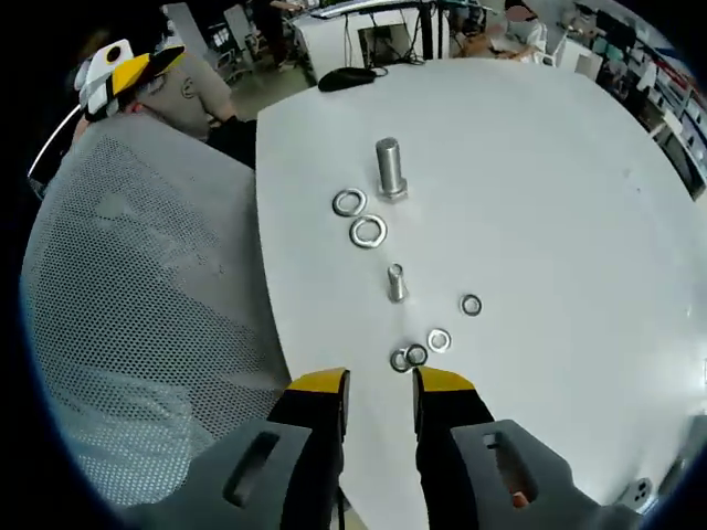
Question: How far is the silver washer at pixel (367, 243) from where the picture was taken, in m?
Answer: Estimated at 0.212 metres.

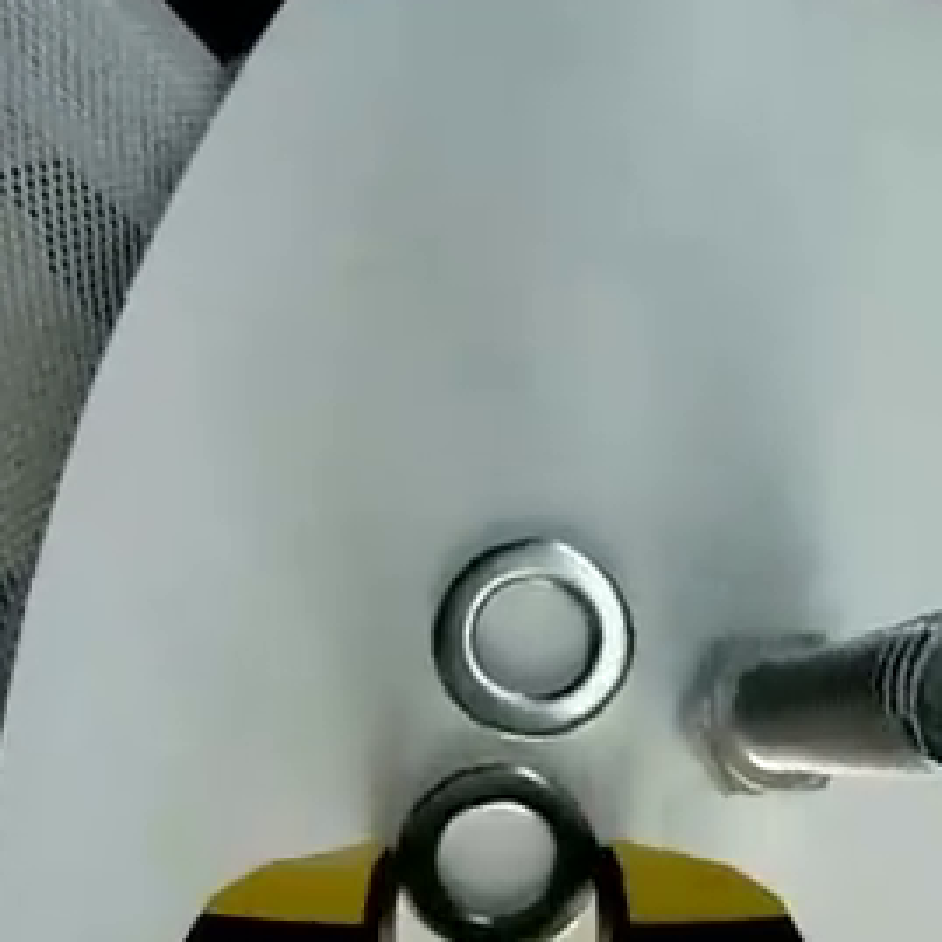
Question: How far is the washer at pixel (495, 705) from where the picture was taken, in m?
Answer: Estimated at 0.131 metres.

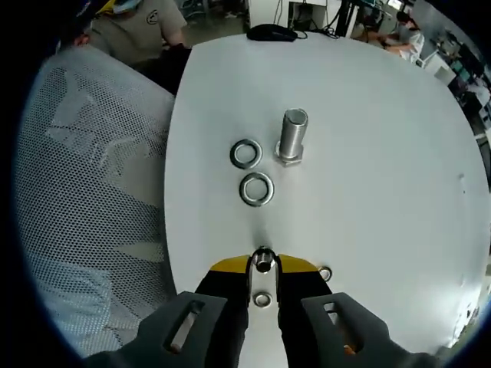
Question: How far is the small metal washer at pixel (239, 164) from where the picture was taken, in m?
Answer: Estimated at 0.174 metres.

